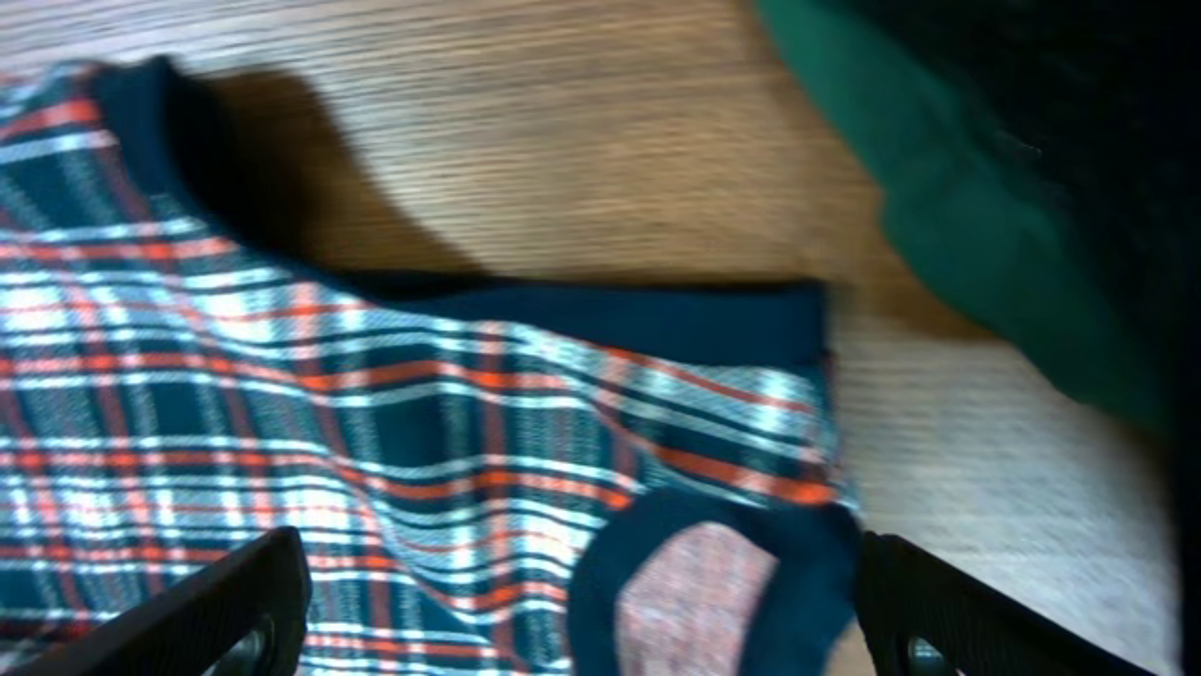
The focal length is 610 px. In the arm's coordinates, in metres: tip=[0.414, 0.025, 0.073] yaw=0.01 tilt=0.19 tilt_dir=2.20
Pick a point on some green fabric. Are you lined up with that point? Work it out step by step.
Green fabric: pixel (972, 222)
Where the gripper would land: (622, 412)
Error right in the image ≈ 0.079 m
Error up in the image ≈ 0.047 m
Image right, in the arm's axes = (cos(yaw), sin(yaw)) = (cos(0.01), sin(0.01)) = (1.000, 0.010)
Image up, in the arm's axes = (-sin(yaw), cos(yaw)) = (-0.010, 1.000)
Move = error right · image right + error up · image up = 0.079 · (1.000, 0.010) + 0.047 · (-0.010, 1.000) = (0.079, 0.048) m
Goal = tip + move = (0.414, 0.025) + (0.079, 0.048) = (0.493, 0.073) m
Distance to move = √(0.079² + 0.048²) = 0.092 m
Lined up (within 0.02 m)? 0.092 ≥ 0.02, so no
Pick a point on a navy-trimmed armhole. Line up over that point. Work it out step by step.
Navy-trimmed armhole: pixel (807, 536)
Where the gripper would land: (622, 412)
Error right in the image ≈ 0.052 m
Error up in the image ≈ -0.041 m
Image right, in the arm's axes = (cos(yaw), sin(yaw)) = (cos(0.01), sin(0.01)) = (1.000, 0.010)
Image up, in the arm's axes = (-sin(yaw), cos(yaw)) = (-0.010, 1.000)
Move = error right · image right + error up · image up = 0.052 · (1.000, 0.010) + (-0.041) · (-0.010, 1.000) = (0.052, -0.040) m
Goal = tip + move = (0.414, 0.025) + (0.052, -0.040) = (0.466, -0.015) m
Distance to move = √(0.052² + (-0.040)²) = 0.066 m
Already lined up (within 0.02 m)? 0.066 ≥ 0.02, so no
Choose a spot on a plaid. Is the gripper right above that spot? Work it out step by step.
Plaid: pixel (235, 402)
Where the gripper would land: (622, 412)
Error right in the image ≈ -0.122 m
Error up in the image ≈ -0.012 m
Image right, in the arm's axes = (cos(yaw), sin(yaw)) = (cos(0.01), sin(0.01)) = (1.000, 0.010)
Image up, in the arm's axes = (-sin(yaw), cos(yaw)) = (-0.010, 1.000)
Move = error right · image right + error up · image up = -0.122 · (1.000, 0.010) + (-0.012) · (-0.010, 1.000) = (-0.122, -0.013) m
Goal = tip + move = (0.414, 0.025) + (-0.122, -0.013) = (0.292, 0.012) m
Distance to move = √((-0.122)² + (-0.013)²) = 0.123 m
Lined up (within 0.02 m)? 0.123 ≥ 0.02, so no
